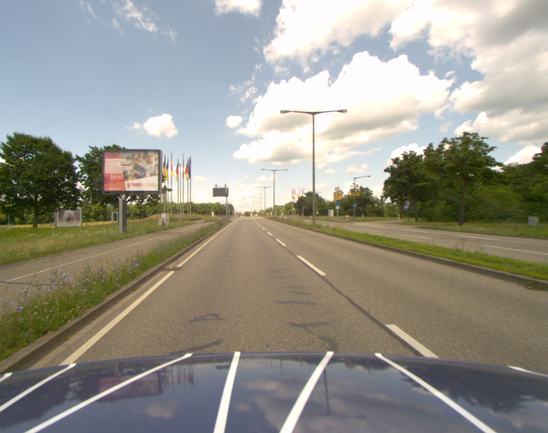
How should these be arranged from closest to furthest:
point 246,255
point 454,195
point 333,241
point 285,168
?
1. point 246,255
2. point 333,241
3. point 454,195
4. point 285,168

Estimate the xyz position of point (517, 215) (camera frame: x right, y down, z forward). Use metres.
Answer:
(23.65, -0.14, 30.82)

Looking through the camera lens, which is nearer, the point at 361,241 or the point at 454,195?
the point at 361,241

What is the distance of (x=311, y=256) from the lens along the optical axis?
403 inches

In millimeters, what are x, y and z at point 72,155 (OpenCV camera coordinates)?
(-29161, -8780, 35722)

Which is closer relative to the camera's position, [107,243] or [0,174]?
[107,243]

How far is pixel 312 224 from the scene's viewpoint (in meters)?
24.9

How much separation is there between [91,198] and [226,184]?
22.2 meters

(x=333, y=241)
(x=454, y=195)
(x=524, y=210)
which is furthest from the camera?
(x=454, y=195)

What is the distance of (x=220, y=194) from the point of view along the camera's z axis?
45.1m

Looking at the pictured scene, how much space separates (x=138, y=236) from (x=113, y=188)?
3.60 metres

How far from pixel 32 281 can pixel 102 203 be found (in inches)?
1636

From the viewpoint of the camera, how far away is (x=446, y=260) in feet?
27.0

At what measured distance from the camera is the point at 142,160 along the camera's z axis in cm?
1629

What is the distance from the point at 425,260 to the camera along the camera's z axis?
8.60m

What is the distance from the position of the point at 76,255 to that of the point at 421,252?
11.9 m

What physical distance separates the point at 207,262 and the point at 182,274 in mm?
1777

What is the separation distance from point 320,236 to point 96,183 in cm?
3251

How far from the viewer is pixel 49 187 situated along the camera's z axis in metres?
33.4

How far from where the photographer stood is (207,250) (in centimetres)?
1198

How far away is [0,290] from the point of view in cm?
491

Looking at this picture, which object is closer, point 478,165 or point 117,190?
point 117,190

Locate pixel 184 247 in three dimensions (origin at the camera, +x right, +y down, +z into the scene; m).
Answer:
(-3.84, 1.33, 11.09)
